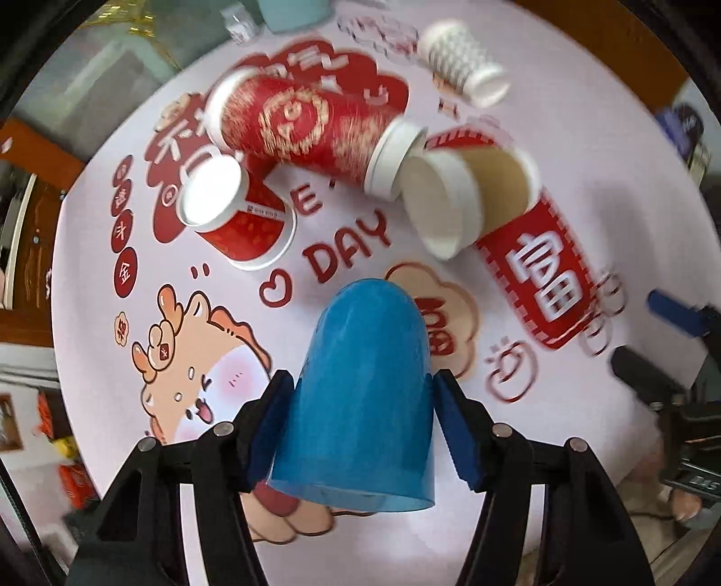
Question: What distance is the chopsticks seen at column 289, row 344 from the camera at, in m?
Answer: not visible

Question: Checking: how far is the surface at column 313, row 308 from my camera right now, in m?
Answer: about 0.207 m

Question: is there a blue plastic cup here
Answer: yes

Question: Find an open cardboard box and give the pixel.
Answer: no open cardboard box visible

